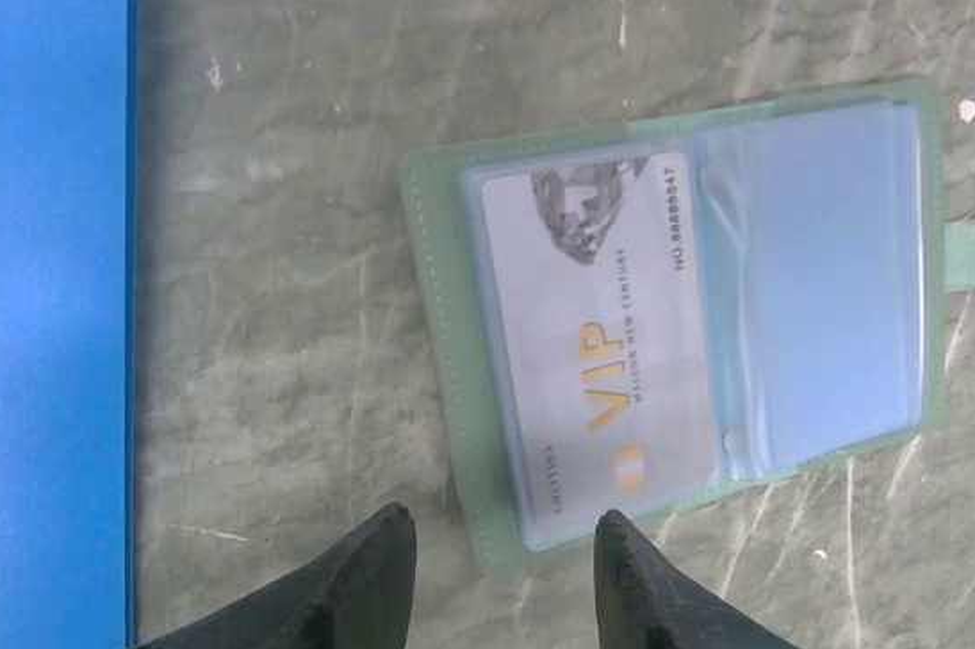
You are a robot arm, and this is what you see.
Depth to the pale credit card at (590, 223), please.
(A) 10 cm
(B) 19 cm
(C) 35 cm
B
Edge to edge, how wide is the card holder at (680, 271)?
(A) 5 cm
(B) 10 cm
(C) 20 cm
B
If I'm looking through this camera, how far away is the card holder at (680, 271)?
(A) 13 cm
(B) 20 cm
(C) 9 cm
B
